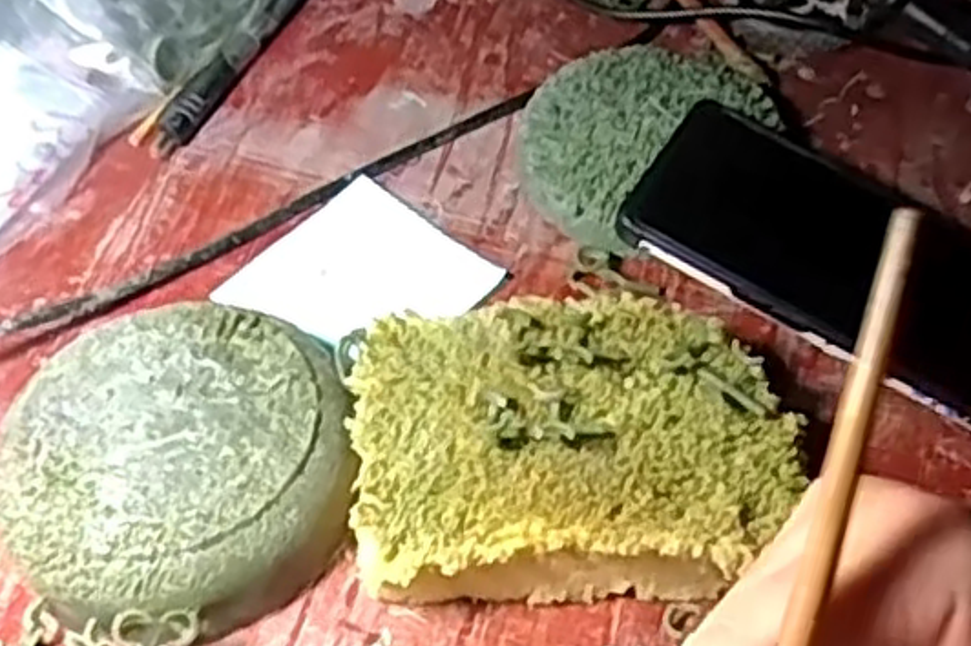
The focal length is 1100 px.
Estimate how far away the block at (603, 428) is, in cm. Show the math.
Edges: (349, 440), (803, 440)
Physical size ≈ 14.0 cm
Apparent size = 803 − 349 = 454 px
Distance from the camera = focal length × physical size / apparent size = 1100 × 14.0 / 454 = 33.9 cm
